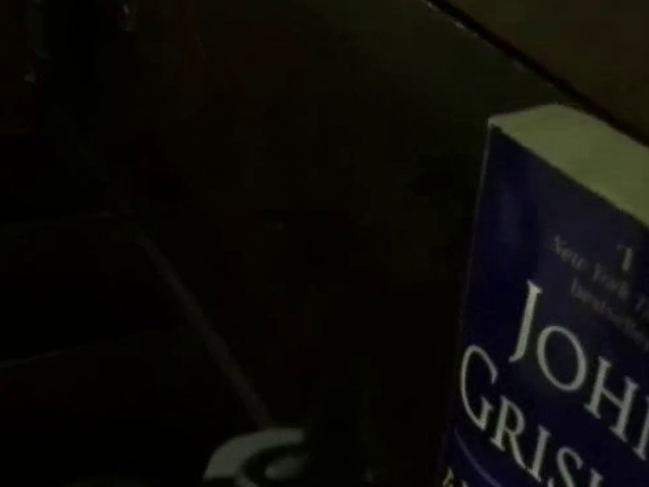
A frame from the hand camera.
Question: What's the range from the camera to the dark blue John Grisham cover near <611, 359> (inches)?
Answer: around 7.4 in

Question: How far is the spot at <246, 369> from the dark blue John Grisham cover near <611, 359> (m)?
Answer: around 0.313 m

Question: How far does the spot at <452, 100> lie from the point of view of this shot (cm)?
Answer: around 28.4 cm

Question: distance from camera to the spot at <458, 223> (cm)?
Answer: around 29.2 cm

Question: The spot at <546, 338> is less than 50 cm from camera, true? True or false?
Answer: true

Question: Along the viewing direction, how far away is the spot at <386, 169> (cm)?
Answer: around 32.6 cm

